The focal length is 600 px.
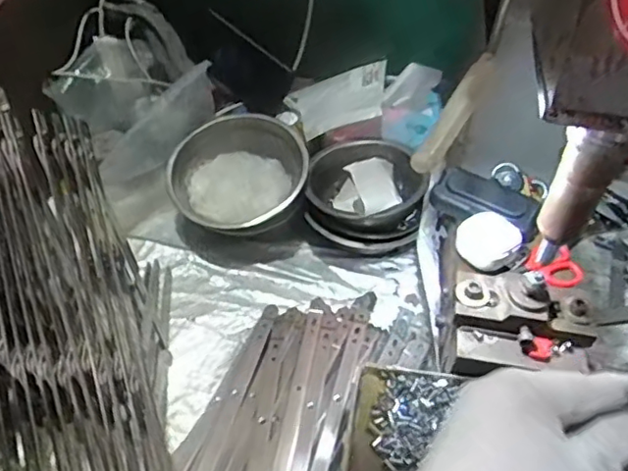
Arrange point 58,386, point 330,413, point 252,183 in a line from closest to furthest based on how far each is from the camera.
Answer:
point 58,386
point 330,413
point 252,183

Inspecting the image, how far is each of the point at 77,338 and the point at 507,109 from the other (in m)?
0.458

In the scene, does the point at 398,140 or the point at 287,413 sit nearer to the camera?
the point at 287,413

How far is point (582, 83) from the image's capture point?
1.066 feet

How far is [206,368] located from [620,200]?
0.601m

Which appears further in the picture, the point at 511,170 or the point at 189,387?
the point at 511,170

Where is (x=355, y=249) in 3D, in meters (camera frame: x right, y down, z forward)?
(0.049, 0.017, 0.702)

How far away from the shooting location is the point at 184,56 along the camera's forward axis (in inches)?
31.33

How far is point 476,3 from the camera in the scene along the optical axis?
707 mm

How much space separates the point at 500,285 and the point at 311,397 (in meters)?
0.206

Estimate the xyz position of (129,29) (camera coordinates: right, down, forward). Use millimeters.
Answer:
(-233, -260, 761)

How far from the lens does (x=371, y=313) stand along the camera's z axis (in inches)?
26.24

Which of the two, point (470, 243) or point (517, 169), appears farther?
point (517, 169)

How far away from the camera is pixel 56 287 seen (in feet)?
1.571

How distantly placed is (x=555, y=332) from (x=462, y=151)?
0.234 meters

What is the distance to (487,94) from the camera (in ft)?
2.068

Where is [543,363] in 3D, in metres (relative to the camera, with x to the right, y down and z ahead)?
(0.197, 0.110, 0.518)

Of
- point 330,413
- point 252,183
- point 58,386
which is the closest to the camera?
point 58,386

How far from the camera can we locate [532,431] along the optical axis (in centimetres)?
26.6

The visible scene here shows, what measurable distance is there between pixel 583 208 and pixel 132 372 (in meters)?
0.365

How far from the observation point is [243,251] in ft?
2.344

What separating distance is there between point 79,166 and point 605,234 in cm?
64.5

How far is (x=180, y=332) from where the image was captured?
63.5cm
